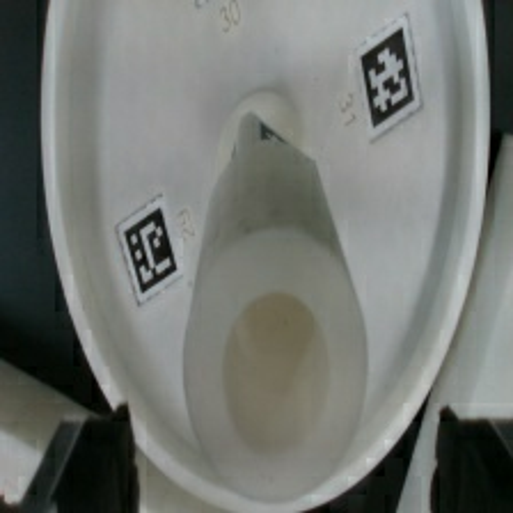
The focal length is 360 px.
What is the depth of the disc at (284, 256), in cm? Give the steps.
Real size: about 19.7 cm
Endpoints: (56, 256), (475, 256)
Size in the image = 475 - 56 = 419 px
Depth = focal length * real size / size in the image = 360 * 19.7 / 419 = 16.9 cm
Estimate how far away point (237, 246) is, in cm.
7.5
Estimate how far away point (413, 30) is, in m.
0.166
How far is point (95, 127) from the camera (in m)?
0.172
